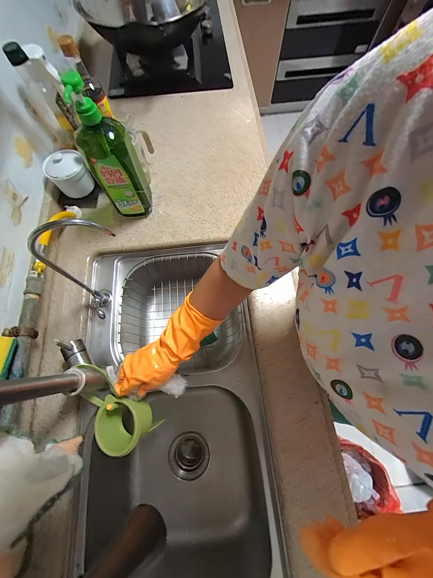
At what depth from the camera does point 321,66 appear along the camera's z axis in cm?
150.8

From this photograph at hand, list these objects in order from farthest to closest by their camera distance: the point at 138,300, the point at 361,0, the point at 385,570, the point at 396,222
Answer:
the point at 361,0 > the point at 138,300 > the point at 385,570 > the point at 396,222

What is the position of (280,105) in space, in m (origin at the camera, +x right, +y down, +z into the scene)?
(0.528, -1.504, 1.792)

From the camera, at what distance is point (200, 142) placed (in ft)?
2.164

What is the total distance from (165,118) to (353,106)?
0.734m

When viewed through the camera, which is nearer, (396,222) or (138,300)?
(396,222)

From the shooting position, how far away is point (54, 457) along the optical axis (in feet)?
0.583

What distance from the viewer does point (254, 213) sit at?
0.255m

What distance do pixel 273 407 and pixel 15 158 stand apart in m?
0.748

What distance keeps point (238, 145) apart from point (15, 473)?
791mm

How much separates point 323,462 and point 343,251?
426 millimetres

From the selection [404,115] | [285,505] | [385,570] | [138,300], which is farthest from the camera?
[138,300]

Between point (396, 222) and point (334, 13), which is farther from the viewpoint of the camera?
point (334, 13)

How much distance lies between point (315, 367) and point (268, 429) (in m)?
0.274

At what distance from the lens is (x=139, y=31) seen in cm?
58.2

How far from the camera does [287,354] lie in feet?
1.520

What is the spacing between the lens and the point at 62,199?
56.0cm

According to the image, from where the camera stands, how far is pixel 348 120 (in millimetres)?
141

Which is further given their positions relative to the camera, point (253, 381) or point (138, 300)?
point (138, 300)

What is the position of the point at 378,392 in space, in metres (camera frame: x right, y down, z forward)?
(0.136, 0.086, 0.184)

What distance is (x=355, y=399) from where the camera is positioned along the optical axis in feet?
0.656

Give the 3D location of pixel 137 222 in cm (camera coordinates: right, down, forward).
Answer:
(-20.6, -17.4, 57.2)

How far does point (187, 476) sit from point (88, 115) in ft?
2.670
